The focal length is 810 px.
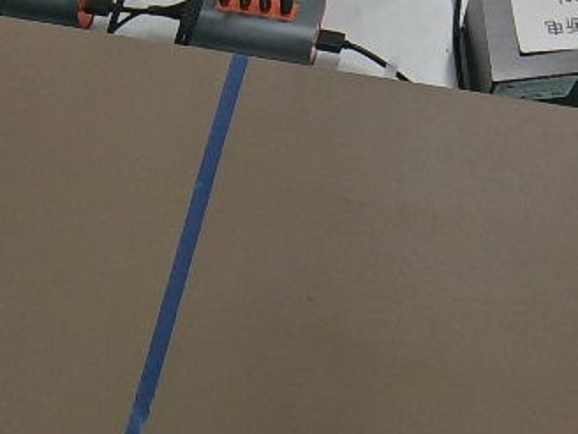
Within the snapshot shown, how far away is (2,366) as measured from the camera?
44.9 cm

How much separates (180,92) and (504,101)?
188 mm

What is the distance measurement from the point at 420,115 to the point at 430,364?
0.142m

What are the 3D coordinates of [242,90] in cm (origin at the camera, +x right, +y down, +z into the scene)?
(-2.8, -7.4, 48.6)

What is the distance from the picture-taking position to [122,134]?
0.484 m

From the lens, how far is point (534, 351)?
43.0 centimetres

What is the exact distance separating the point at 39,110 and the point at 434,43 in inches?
11.11

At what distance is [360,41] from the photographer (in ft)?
1.977

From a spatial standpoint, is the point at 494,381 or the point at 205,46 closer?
the point at 494,381

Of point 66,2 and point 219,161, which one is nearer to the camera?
point 219,161

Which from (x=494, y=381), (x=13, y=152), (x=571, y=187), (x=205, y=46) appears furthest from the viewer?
(x=205, y=46)

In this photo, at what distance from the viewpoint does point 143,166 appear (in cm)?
47.7

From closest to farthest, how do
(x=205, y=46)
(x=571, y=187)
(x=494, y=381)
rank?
(x=494, y=381) < (x=571, y=187) < (x=205, y=46)

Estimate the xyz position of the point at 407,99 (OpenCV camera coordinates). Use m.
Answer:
(0.068, -0.067, 0.476)

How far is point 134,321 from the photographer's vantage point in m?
0.450

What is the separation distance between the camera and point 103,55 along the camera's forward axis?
1.641 feet

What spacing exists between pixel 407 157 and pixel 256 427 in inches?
6.78

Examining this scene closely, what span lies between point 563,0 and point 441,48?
96mm

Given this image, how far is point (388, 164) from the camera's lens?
0.466 meters

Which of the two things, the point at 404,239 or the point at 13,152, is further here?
the point at 13,152

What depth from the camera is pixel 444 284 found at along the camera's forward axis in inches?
17.45

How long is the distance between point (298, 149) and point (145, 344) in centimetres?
14.1

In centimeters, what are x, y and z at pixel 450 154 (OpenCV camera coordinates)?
(9.0, -3.5, 46.5)
